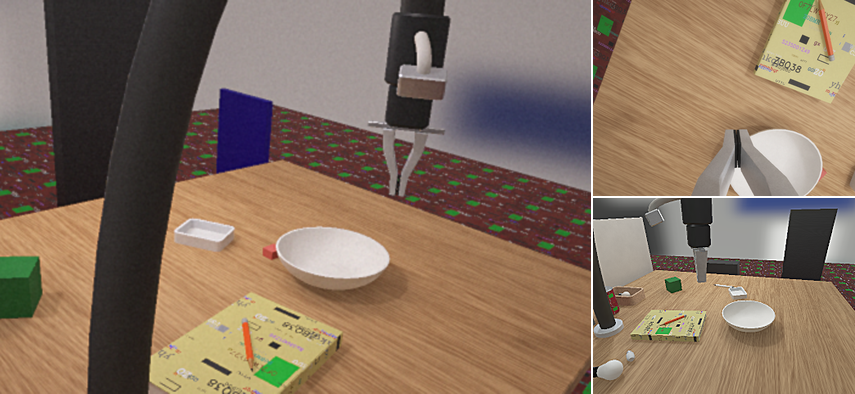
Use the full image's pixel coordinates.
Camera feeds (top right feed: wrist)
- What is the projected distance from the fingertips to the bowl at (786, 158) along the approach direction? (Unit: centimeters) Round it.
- Approximately 21cm.
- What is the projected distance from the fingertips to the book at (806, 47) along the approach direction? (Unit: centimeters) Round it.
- Approximately 20cm.
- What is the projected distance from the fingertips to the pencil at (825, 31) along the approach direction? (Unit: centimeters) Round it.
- Approximately 19cm.
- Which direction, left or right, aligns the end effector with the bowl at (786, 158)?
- Right.
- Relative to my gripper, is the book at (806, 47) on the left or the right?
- Confirmed: right.
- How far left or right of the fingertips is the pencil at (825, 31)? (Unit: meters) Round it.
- That's 0.15m right.
